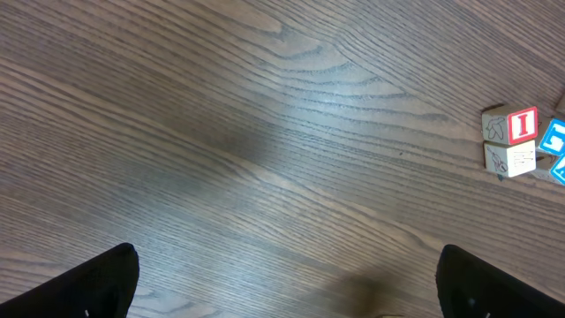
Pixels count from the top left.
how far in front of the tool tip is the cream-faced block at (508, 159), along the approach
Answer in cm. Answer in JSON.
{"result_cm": 17.6}

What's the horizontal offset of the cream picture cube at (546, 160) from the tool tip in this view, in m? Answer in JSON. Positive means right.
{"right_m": 0.267}

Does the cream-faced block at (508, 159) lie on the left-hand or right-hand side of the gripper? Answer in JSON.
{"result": "right"}

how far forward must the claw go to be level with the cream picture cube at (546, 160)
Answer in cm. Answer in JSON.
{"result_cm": 18.9}

